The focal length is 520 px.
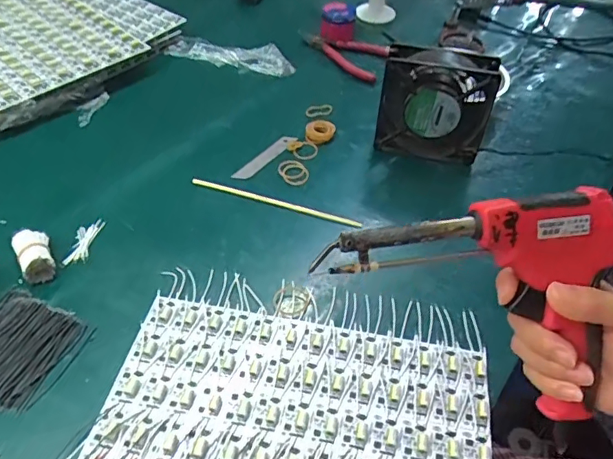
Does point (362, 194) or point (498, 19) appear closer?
point (362, 194)

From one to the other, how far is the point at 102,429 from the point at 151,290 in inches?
5.10

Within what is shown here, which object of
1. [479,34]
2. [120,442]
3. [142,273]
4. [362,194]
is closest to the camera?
[120,442]

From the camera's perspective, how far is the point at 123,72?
714 millimetres

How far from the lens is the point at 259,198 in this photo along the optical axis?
0.559 meters

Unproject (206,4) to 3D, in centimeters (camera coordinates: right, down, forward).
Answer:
(-16.8, -37.9, 86.7)

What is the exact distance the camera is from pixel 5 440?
37.8cm

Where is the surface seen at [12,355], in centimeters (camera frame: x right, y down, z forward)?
(-23.5, 10.1, 41.2)

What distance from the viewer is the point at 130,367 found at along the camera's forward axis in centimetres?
41.7

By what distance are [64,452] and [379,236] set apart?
274mm

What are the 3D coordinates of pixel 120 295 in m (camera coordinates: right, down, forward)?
(-0.170, 0.060, 0.471)

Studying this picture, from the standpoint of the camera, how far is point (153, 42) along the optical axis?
746 millimetres

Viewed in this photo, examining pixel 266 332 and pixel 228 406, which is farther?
pixel 266 332

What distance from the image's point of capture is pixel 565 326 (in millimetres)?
325

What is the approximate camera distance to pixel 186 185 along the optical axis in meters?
0.577

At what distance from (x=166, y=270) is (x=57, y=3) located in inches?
19.95

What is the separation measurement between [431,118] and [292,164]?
0.535 feet

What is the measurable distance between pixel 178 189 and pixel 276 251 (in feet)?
0.488

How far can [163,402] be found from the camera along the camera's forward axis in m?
0.398

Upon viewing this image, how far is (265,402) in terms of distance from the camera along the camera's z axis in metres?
0.401

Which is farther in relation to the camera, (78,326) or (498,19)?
(498,19)

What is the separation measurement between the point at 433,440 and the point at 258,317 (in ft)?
0.569

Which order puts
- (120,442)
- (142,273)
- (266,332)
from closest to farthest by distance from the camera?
(120,442) → (266,332) → (142,273)
